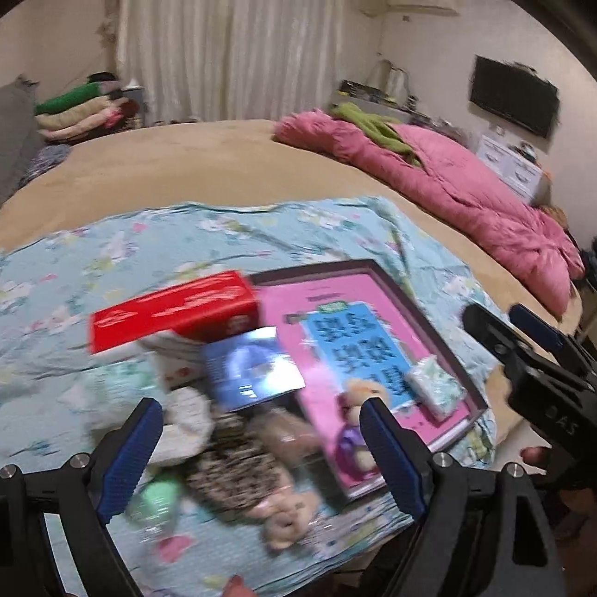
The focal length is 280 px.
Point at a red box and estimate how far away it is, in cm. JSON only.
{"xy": [173, 310], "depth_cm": 26.5}
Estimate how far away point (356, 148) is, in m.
0.84
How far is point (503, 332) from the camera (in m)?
0.11
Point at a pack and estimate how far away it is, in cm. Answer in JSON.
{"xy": [435, 381], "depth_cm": 29.2}
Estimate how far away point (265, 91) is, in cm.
212.5
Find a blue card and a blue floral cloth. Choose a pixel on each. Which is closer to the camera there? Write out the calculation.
Blue card: pixel (249, 367), depth ≈ 25.1 cm
Blue floral cloth: pixel (34, 324), depth ≈ 32.7 cm
Depths: 25.1 < 32.7
Closer: blue card
